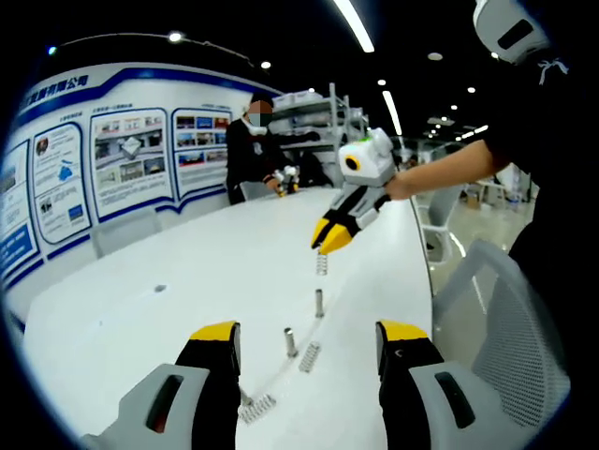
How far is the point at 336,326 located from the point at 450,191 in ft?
3.68

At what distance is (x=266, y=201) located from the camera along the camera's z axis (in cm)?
141.9

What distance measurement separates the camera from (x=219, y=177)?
8.050 ft

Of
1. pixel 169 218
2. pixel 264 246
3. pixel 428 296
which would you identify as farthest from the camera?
pixel 169 218

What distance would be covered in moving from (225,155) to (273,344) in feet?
8.95

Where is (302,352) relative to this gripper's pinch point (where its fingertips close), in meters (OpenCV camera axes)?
(-0.007, 0.130, 0.150)

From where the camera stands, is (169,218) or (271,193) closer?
(271,193)

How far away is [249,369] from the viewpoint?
23.0 cm

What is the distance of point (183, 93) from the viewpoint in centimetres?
165.9

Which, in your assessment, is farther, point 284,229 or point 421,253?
point 284,229

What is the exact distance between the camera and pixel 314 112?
2677 mm

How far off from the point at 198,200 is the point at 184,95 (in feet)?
4.59

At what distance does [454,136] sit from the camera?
13.890 ft

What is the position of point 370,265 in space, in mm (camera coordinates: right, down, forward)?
(171, 95, 498)

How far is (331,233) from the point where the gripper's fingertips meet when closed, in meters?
0.17

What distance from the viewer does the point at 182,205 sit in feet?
6.70

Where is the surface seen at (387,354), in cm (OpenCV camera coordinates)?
(3.6, 5.5, 6.9)

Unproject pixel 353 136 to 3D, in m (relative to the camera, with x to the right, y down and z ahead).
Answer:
(0.824, -1.592, 3.060)

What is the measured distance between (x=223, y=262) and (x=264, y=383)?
414 millimetres

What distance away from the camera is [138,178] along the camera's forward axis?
148.0cm

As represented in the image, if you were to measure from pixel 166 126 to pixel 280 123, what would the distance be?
224.4 cm

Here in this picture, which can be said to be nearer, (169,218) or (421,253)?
(421,253)

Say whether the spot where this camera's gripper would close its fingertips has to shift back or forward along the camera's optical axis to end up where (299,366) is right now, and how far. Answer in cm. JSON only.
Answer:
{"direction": "forward", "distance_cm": 12.4}

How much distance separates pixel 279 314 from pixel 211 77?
3.00m

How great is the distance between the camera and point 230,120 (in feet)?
7.97

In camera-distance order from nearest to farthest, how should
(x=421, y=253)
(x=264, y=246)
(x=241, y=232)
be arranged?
1. (x=421, y=253)
2. (x=264, y=246)
3. (x=241, y=232)

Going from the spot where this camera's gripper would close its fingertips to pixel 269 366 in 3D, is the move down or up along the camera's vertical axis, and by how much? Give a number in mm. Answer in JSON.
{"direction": "down", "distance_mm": 142}
